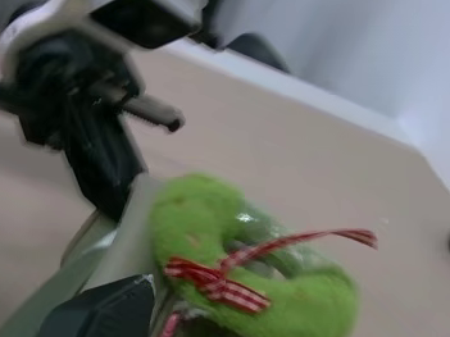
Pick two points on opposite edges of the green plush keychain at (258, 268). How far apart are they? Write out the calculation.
Physical span ~ 7.8 cm
Endpoints: (151, 231), (357, 303)
Apparent span = sqrt((357 - 151)**2 + (303 - 231)**2) = 218 px
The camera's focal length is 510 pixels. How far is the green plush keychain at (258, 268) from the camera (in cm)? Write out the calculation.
Depth = focal length * physical span / apparent span = 510 * 7.8 / 218 = 18.2 cm
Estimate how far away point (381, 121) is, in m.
0.940
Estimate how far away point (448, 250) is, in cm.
66.6
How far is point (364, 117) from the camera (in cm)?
90.0
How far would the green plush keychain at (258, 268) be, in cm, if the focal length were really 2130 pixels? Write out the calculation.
Depth = focal length * physical span / apparent span = 2130 * 7.8 / 218 = 76.2 cm
